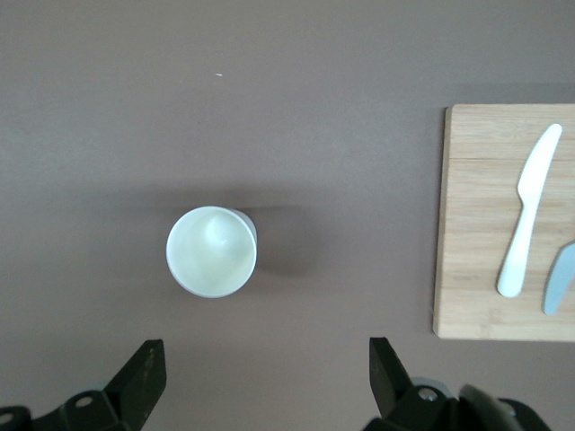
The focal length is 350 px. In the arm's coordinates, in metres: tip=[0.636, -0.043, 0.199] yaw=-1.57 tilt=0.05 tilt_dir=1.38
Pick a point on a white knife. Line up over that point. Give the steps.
White knife: pixel (532, 181)
Where the gripper would land: (286, 252)
Error right in the image ≈ 0.241 m
Error up in the image ≈ 0.072 m
Image right, in the arm's axes = (cos(yaw), sin(yaw)) = (cos(-1.57), sin(-1.57)) = (0.001, -1.000)
Image up, in the arm's axes = (-sin(yaw), cos(yaw)) = (1.000, 0.001)
Move = error right × image right + error up × image up = 0.241 × (0.001, -1.000) + 0.072 × (1.000, 0.001) = (0.072, -0.241) m
Goal = tip + move = (0.636, -0.043) + (0.072, -0.241) = (0.708, -0.284) m
Length of the move = √(0.072² + (-0.241)²) = 0.252 m
Lined up before the move (within 0.02 m)? 0.252 ≥ 0.02, so no
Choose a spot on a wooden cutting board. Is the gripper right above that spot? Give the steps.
Wooden cutting board: pixel (490, 138)
Where the gripper would land: (286, 252)
Error right in the image ≈ 0.200 m
Error up in the image ≈ 0.114 m
Image right, in the arm's axes = (cos(yaw), sin(yaw)) = (cos(-1.57), sin(-1.57)) = (0.001, -1.000)
Image up, in the arm's axes = (-sin(yaw), cos(yaw)) = (1.000, 0.001)
Move = error right × image right + error up × image up = 0.200 × (0.001, -1.000) + 0.114 × (1.000, 0.001) = (0.114, -0.200) m
Goal = tip + move = (0.636, -0.043) + (0.114, -0.200) = (0.750, -0.243) m
Length of the move = √(0.114² + (-0.200)²) = 0.230 m
Lined up (within 0.02 m)? 0.230 ≥ 0.02, so no
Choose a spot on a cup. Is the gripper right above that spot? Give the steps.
Cup: pixel (212, 242)
Where the gripper would land: (286, 252)
Error right in the image ≈ -0.077 m
Error up in the image ≈ 0.012 m
Image right, in the arm's axes = (cos(yaw), sin(yaw)) = (cos(-1.57), sin(-1.57)) = (0.001, -1.000)
Image up, in the arm's axes = (-sin(yaw), cos(yaw)) = (1.000, 0.001)
Move = error right × image right + error up × image up = -0.077 × (0.001, -1.000) + 0.012 × (1.000, 0.001) = (0.012, 0.077) m
Goal = tip + move = (0.636, -0.043) + (0.012, 0.077) = (0.648, 0.034) m
Length of the move = √(0.012² + 0.077²) = 0.078 m
Lined up (within 0.02 m)? 0.078 ≥ 0.02, so no
